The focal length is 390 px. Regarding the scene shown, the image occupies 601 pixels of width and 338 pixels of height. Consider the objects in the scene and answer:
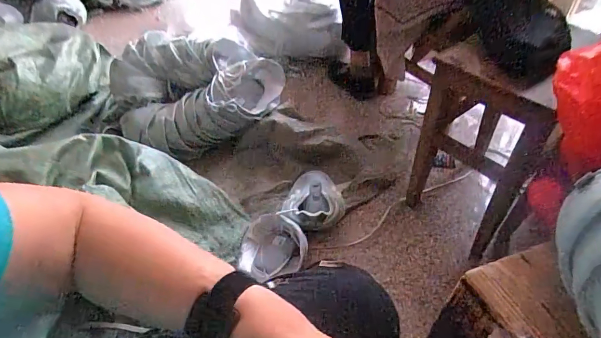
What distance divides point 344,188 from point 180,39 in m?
0.63

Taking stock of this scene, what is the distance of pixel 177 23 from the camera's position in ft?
6.15

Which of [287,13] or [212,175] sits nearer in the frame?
[212,175]

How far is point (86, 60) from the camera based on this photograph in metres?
1.25

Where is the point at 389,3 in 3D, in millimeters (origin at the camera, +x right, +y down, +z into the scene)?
(247, -458, 1067)

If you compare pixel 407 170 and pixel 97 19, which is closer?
pixel 407 170

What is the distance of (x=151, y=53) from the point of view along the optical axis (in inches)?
43.37

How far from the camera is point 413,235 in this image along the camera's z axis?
37.72 inches

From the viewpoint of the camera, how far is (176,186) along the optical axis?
0.91 m

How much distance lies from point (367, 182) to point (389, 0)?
19.84 inches

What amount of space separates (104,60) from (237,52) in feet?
1.63

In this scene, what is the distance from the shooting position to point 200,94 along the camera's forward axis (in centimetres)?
111.0

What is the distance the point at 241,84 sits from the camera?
1.13m

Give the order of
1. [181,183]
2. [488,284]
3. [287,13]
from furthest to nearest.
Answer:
1. [287,13]
2. [181,183]
3. [488,284]

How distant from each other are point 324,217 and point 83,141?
0.55 m

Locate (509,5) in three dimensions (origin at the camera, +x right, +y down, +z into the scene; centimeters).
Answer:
(52.6, -41.2, 97.1)

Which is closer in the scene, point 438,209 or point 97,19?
point 438,209

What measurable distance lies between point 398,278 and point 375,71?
0.75m

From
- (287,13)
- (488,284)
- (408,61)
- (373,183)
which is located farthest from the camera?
(287,13)

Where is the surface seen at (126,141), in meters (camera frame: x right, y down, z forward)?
(-0.388, -0.062, 0.859)

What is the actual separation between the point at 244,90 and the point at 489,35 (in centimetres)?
71.0

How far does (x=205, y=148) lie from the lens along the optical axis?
1.15 m

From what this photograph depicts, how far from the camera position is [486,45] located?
3.655 ft
